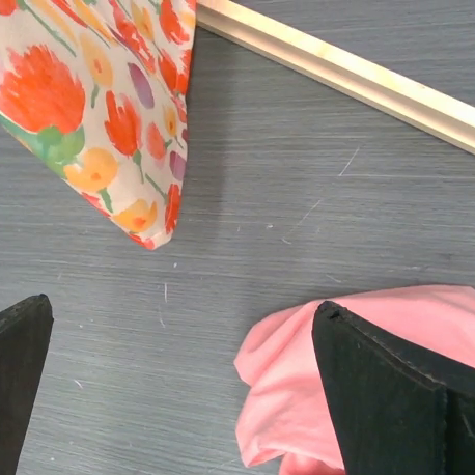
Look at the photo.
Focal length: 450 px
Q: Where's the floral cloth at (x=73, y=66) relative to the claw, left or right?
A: left
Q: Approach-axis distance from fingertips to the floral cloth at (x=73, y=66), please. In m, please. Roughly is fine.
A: ~0.12 m
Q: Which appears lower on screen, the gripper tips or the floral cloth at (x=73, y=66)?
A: the gripper tips
